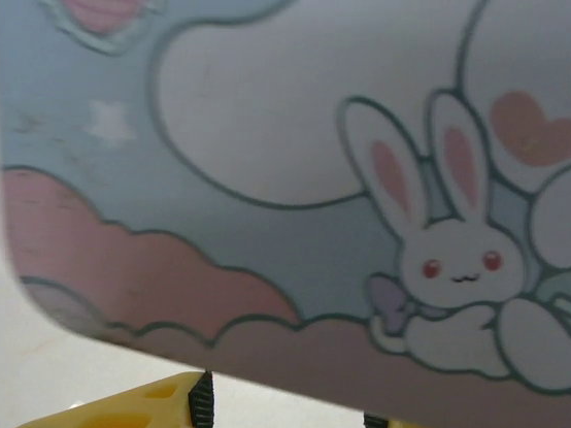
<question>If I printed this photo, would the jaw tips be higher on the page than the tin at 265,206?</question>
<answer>No.</answer>
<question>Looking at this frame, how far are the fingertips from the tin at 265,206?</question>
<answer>The fingertips are 5.8 cm from the tin at 265,206.</answer>
